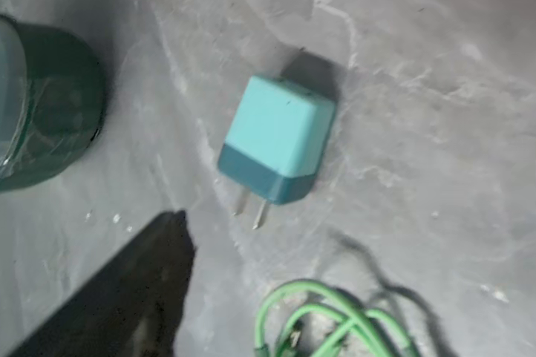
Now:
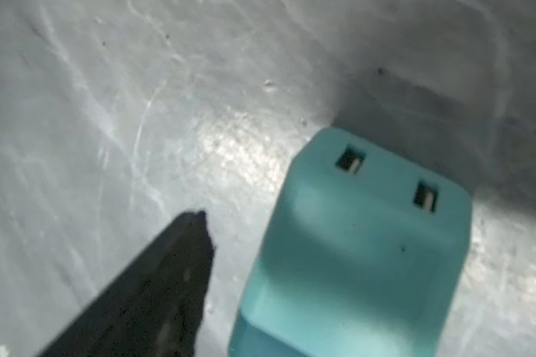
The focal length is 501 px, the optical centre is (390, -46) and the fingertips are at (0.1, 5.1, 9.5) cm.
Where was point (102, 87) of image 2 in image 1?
[183, 68]
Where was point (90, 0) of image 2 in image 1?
[184, 26]
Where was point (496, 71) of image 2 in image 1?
[350, 45]
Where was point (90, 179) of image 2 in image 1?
[171, 116]
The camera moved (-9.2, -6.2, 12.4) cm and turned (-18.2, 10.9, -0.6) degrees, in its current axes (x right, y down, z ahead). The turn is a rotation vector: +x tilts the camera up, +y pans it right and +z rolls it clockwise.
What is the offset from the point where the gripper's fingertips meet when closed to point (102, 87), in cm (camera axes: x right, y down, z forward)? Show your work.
In image 1: (183, 68)
Lens distortion: small
With the camera's turn undone = (183, 68) rotated by (18.2, -10.9, 0.6) degrees = (66, -93)
Parallax in y = -93 - 87 = -180 px
Pixels from centre = -93 - (-46) = -47 px
Depth = (focal length * move down - pixels from centre * move ahead) / parallax = (501 * (-6.2) - (-47) * 12.4) / (-180) = (-3106.2 - (-582.8)) / (-180) = -2523.4 / (-180) = 14.0 cm
Right of the camera ≈ -8.1 cm
Down from the camera ≈ 3.5 cm
From the fingertips = (right, down, depth) - fingertips = (-8.1, 3.5, 14.0) - (0.1, 5.1, 9.5) = (-8.2, -1.6, 4.5) cm
Between the fingers? no
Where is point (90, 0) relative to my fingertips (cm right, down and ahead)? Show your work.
In image 1: (184, 26)
Lens distortion: small
With the camera's turn undone = (184, 26) rotated by (18.2, -10.9, 0.6) degrees = (59, -139)
Parallax in y = -139 - 0 = -139 px
Pixels from centre = -139 - (-46) = -93 px
Depth = (focal length * move down - pixels from centre * move ahead) / parallax = (501 * (-6.2) - (-93) * 12.4) / (-139) = (-3106.2 - (-1153.2)) / (-139) = -1953 / (-139) = 14.1 cm
Right of the camera = (x - centre x) * depth / focal length = (90 - 390) * 14.1 / 501 = -8.4 cm
Down from the camera = (y - centre y) * depth / focal length = (0 - (-46)) * 14.1 / 501 = 1.3 cm
From the fingertips = (right, down, depth) - fingertips = (-8.4, 1.3, 14.1) - (0.1, 5.1, 9.5) = (-8.5, -3.8, 4.6) cm
Between the fingers? no
